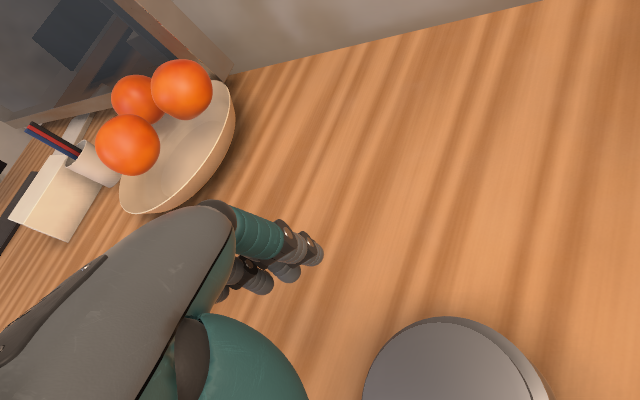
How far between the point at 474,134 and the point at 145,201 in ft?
1.761

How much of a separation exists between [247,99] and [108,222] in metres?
0.362

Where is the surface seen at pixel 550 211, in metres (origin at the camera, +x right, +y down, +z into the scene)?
(0.182, 0.009, 0.320)

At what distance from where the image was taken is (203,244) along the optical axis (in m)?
0.114

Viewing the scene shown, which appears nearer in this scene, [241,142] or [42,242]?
[241,142]

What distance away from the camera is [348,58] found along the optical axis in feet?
1.911

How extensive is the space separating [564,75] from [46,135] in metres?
0.832

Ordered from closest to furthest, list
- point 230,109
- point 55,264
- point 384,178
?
point 384,178, point 230,109, point 55,264

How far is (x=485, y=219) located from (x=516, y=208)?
0.026 meters

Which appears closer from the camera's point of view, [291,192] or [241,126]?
[291,192]

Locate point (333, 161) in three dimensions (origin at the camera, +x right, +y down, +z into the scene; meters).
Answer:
(0.016, -0.047, 0.494)

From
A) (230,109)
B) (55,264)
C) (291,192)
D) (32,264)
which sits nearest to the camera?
(291,192)

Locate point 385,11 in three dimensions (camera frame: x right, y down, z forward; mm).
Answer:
(105, -302, 650)

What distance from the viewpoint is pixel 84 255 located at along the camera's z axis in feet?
2.514

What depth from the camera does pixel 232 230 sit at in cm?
13.3

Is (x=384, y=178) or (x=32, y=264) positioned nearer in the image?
(x=384, y=178)

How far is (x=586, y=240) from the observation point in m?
0.296

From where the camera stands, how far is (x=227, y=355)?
0.302 feet

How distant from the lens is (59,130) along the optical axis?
1333 millimetres

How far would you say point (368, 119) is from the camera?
1.624ft

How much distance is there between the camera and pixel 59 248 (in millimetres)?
852

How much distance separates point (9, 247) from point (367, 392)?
1.140 meters

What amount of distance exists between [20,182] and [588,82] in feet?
4.983
